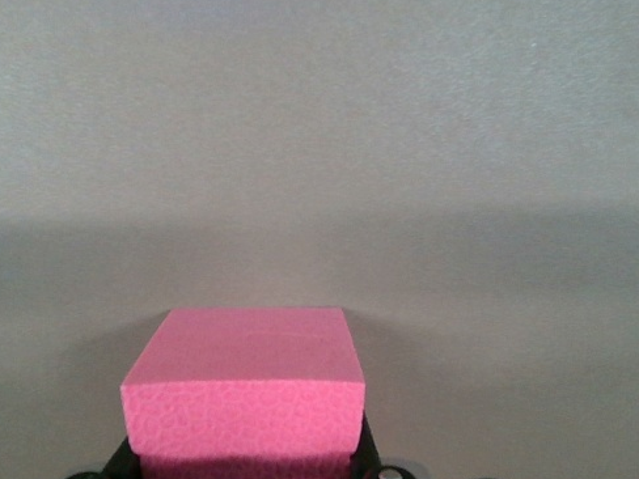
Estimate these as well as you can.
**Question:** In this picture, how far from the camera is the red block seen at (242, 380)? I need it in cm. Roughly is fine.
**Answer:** 12 cm

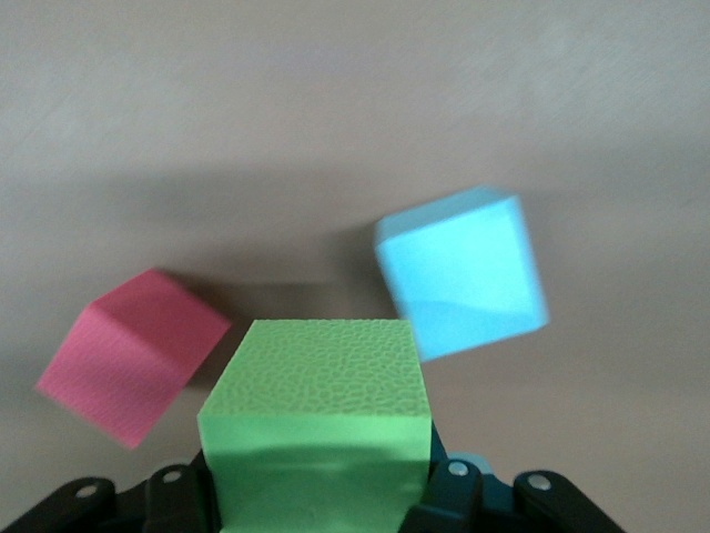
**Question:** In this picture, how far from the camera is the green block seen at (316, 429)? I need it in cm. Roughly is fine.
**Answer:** 11 cm

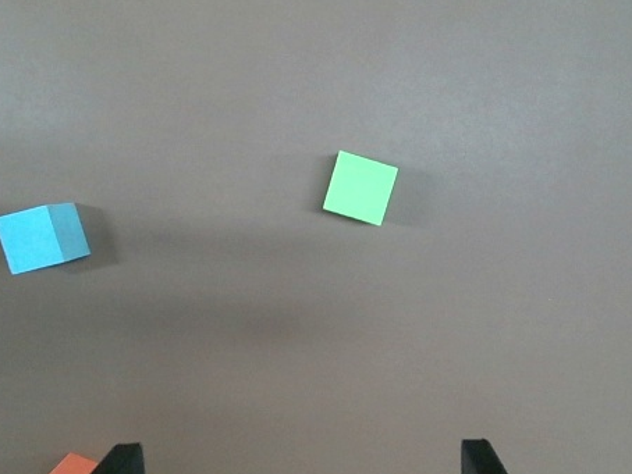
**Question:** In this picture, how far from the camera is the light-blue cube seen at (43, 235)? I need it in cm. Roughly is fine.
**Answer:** 56 cm

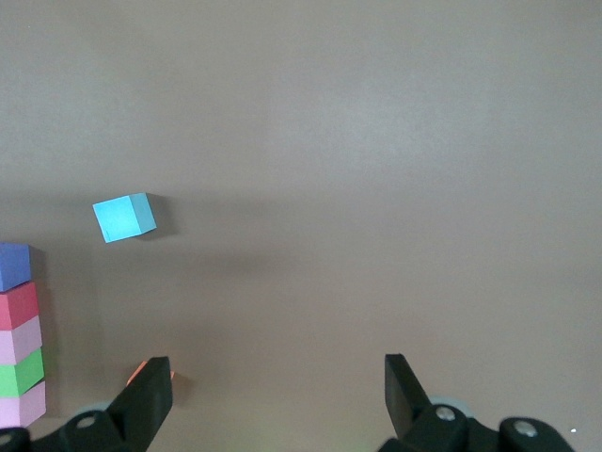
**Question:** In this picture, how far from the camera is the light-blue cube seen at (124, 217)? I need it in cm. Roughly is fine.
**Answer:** 55 cm

